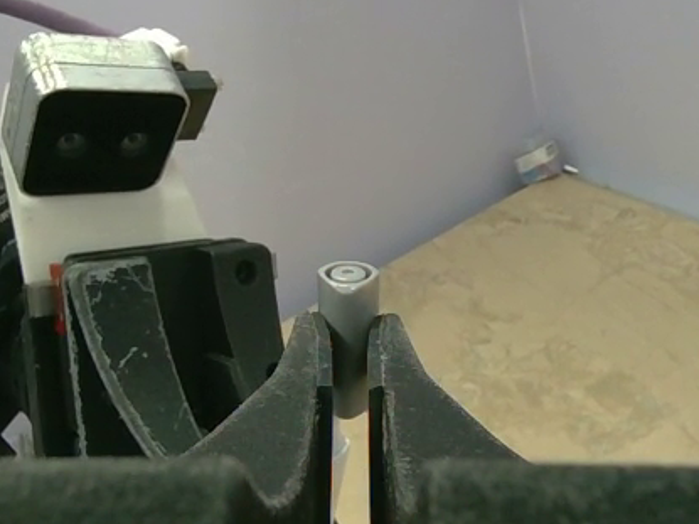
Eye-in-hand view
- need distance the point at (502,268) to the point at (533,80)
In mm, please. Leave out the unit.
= 288
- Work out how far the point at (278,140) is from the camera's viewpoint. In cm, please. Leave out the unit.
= 80.8
